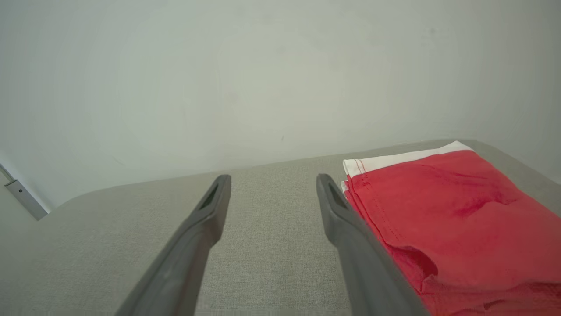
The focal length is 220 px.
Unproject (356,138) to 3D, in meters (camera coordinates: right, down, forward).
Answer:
(0.210, -0.053, 0.586)

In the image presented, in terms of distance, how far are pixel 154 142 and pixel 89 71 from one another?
0.254 m

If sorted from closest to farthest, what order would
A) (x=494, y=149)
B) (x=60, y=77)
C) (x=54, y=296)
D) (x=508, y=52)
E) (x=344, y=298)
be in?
(x=344, y=298) < (x=54, y=296) < (x=494, y=149) < (x=508, y=52) < (x=60, y=77)

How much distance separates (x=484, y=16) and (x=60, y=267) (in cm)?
91.0

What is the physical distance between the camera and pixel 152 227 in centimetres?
34.1

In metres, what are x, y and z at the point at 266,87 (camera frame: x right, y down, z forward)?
(-0.033, -0.179, 0.545)

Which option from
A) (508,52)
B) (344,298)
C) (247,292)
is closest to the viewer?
(344,298)

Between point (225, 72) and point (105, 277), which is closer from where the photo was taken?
point (105, 277)

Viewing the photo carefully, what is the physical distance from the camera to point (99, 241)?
340mm

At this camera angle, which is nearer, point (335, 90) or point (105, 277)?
point (105, 277)

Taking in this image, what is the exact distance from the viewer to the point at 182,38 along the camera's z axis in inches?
20.11

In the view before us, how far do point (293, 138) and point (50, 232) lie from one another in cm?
57.6

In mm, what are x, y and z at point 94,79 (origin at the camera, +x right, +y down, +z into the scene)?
(-518, -219, 581)

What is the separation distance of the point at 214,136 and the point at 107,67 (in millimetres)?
335

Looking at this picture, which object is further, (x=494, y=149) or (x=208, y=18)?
(x=208, y=18)

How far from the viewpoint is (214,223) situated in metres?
0.082

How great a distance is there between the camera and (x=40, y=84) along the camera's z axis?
0.604 metres

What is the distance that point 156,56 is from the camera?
53.7 centimetres

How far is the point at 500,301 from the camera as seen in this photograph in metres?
0.151

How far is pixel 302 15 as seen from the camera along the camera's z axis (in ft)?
1.526

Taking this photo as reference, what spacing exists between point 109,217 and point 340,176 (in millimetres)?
435

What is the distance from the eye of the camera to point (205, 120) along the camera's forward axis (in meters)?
0.604

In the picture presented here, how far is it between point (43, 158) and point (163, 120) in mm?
552
